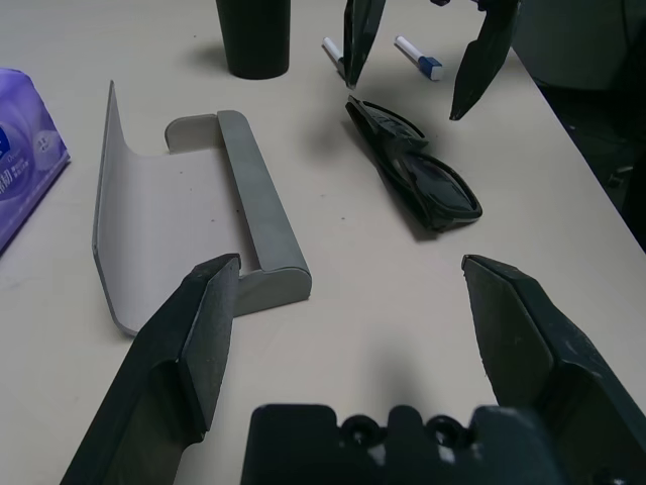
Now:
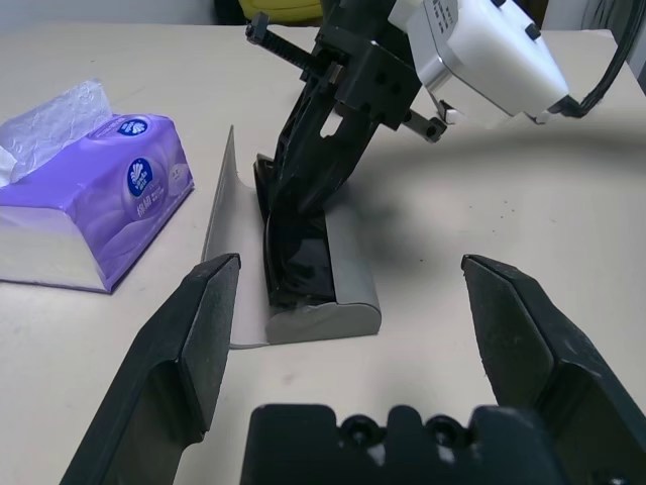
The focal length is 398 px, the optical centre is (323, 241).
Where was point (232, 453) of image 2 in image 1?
hidden
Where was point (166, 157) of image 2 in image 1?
[25, 121]
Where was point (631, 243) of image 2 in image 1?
[528, 184]
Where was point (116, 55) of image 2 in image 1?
out of view
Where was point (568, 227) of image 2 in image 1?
[475, 175]
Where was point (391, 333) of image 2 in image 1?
[321, 298]
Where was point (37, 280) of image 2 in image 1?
out of view
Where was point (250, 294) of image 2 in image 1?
[158, 274]
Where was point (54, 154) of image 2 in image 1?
out of view
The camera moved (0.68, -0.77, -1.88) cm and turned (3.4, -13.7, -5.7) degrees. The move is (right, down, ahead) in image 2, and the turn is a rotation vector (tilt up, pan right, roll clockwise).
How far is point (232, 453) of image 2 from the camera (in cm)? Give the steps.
In image 1: hidden, so can't triangulate
Depth: about 16.4 cm
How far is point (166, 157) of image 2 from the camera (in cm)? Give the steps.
In image 1: (25, 121)
Lens distortion: small
Corrected for the turn = (25, 121) rotated by (-3.4, 13.7, 5.7) degrees = (166, 139)
Disparity in y = 139 - 157 = -18 px
Pixels from centre = 139 - 241 = -102 px
Depth = (focal length * move down - pixels from centre * move ahead) / disparity = (398 * (-0.77) - (-102) * (-1.88)) / (-18) = (-306.46 - 191.76) / (-18) = -498.22 / (-18) = 27.7 cm
